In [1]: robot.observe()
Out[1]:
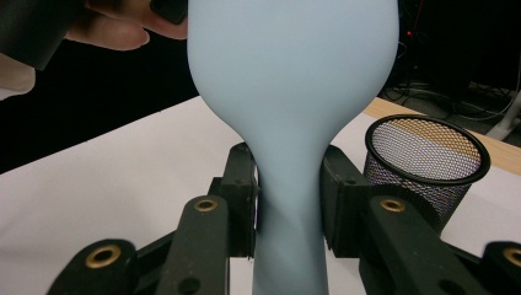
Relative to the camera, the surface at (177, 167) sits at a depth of 36 cm.
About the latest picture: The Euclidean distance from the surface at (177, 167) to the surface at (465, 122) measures 165 cm.
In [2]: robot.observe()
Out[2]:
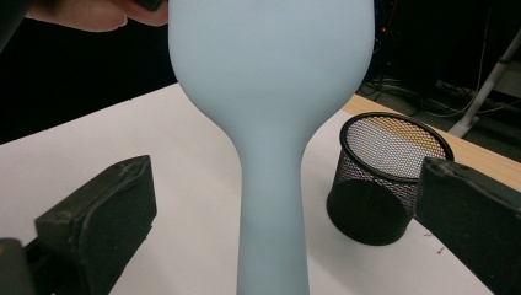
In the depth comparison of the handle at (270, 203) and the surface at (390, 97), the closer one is the handle at (270, 203).
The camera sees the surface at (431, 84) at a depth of 147 cm.
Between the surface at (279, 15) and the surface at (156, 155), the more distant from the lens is the surface at (156, 155).
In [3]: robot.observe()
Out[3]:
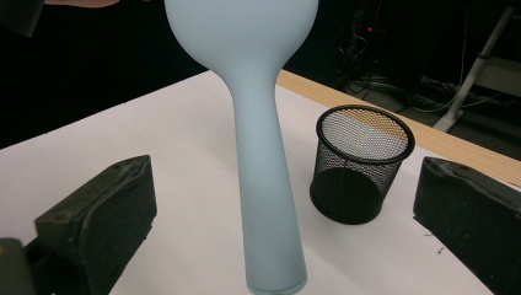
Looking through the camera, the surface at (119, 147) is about 39 cm away.
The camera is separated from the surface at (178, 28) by 12 cm.
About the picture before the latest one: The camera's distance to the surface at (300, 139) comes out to 8 cm.
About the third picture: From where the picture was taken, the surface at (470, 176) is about 7 cm away.
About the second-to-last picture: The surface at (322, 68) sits 7 cm from the camera.
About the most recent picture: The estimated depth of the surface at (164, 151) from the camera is 38 cm.
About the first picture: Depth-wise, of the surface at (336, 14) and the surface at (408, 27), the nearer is the surface at (336, 14).
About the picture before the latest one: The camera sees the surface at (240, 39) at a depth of 7 cm.
